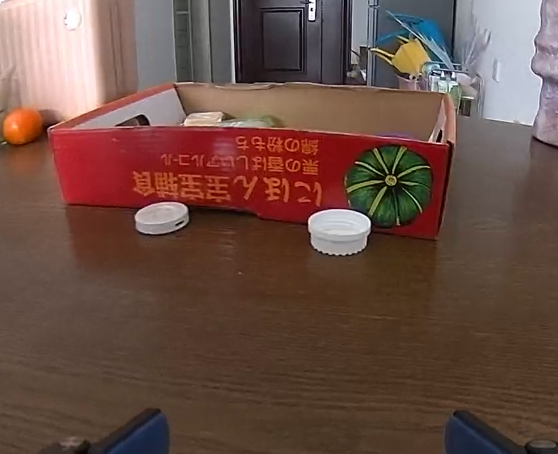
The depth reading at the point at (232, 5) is 184.4 inches.
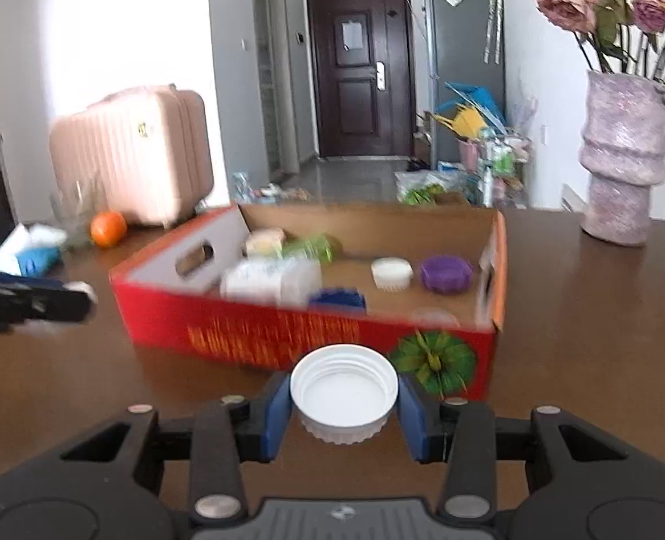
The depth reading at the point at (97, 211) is 27.1 inches.
